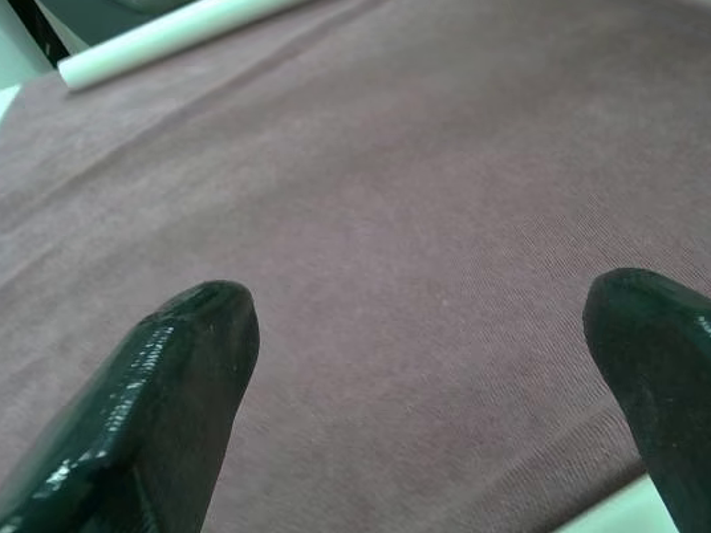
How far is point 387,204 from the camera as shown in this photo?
10.40 inches

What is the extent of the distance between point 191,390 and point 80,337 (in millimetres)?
219

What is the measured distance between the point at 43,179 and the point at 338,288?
306 mm

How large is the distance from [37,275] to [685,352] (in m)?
0.331

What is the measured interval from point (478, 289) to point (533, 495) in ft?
0.266

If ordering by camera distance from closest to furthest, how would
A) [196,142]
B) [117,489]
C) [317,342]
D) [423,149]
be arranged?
[117,489] → [317,342] → [423,149] → [196,142]

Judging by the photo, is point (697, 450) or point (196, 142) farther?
point (196, 142)

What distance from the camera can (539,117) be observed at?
0.274m

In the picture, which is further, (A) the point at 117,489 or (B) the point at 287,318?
(B) the point at 287,318

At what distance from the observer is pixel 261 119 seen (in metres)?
0.382

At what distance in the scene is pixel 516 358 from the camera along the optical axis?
0.598 ft

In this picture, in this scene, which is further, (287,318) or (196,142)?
(196,142)

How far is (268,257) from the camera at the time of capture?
264 mm

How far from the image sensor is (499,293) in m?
0.204

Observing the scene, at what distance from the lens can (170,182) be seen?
1.159 feet

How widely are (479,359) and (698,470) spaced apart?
4.63 inches

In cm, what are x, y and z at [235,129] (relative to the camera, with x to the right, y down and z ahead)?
(-8.4, -9.7, 38.4)

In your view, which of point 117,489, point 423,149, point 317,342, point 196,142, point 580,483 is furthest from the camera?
point 196,142

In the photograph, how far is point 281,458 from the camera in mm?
182

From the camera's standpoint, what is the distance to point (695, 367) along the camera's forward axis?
0.069 m

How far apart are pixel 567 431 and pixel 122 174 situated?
338 mm

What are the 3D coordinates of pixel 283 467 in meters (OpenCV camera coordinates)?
(-0.024, 0.066, 0.180)

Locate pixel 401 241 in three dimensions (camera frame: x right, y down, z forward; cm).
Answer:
(2.1, -1.1, 24.3)
